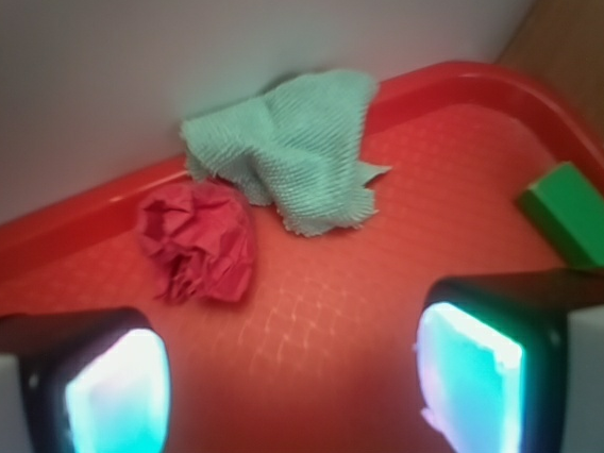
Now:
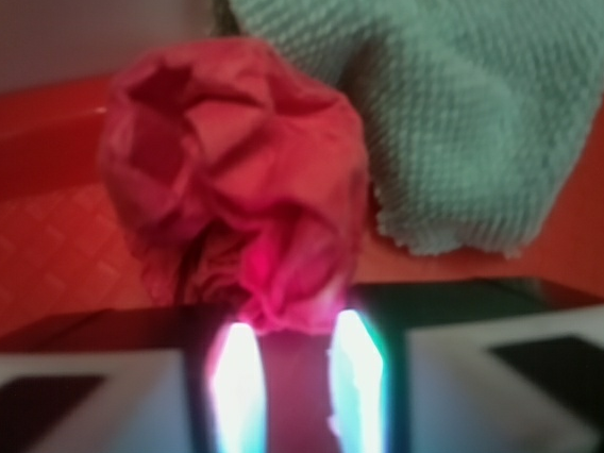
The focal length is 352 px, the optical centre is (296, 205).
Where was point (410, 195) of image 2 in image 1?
[288, 210]
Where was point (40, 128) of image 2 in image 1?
[115, 207]
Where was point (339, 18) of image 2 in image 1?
[234, 148]
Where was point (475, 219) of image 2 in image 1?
[318, 216]
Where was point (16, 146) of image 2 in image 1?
[104, 217]
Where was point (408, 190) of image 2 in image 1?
[286, 209]
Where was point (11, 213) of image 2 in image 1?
[105, 249]
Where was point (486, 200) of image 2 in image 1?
[319, 208]
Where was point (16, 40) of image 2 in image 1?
[96, 171]
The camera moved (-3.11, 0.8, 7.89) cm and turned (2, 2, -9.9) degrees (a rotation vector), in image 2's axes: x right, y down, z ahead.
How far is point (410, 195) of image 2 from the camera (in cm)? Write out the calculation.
Match in image 1: (288, 210)
Lens distortion: small
Without the rotation = (288, 210) rotated by (-2, -2, 9.9) degrees = (274, 220)
Shift in x = 274 - 410 = -136 px
Pixels from centre = 274 - 296 = -22 px
Depth = (focal length × move right - pixels from centre × move ahead) / shift = (352 × (-3.11) - (-22) × 7.89) / (-136) = (-1094.72 - (-173.58)) / (-136) = -921.14 / (-136) = 6.8 cm
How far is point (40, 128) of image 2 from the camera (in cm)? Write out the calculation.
Match in image 1: (115, 207)
Lens distortion: too large to triangulate
Estimated depth ≈ 6.9 cm
